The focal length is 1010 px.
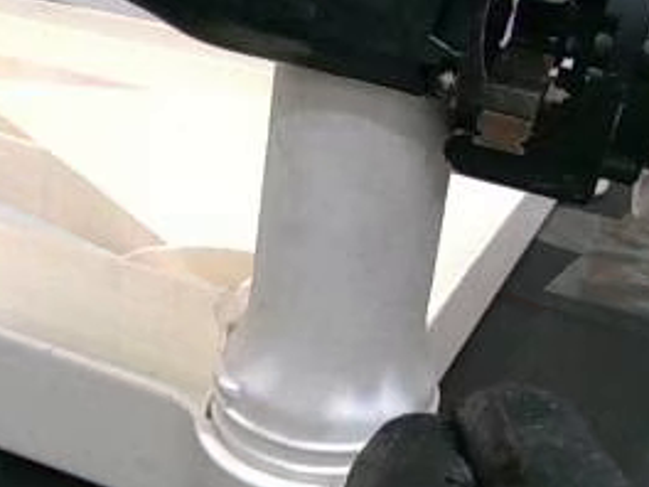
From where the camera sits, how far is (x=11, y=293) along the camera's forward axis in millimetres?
266

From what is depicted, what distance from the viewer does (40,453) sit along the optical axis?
26.1 cm

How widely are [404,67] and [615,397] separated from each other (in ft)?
0.725

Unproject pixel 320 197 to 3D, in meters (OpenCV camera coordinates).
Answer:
(0.000, -0.008, 0.190)

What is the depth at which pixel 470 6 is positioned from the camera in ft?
0.512

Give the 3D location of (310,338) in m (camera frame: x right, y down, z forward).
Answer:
(-0.003, 0.020, 0.206)

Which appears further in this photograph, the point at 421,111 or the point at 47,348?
the point at 47,348

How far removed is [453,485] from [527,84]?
9.9 centimetres

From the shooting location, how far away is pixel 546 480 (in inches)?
2.87

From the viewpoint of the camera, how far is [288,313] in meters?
0.206

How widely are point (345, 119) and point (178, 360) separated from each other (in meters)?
0.095

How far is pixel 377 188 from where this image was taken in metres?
0.186

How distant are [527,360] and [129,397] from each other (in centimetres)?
17.4

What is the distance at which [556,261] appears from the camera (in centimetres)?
45.4

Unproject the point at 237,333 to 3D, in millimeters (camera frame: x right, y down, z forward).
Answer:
(-19, 20, 222)

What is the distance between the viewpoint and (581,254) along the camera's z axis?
466 mm

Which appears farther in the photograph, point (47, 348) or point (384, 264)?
point (47, 348)

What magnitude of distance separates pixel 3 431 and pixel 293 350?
0.098 m

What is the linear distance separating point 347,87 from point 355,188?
2.0cm

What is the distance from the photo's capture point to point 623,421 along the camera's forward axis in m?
0.331
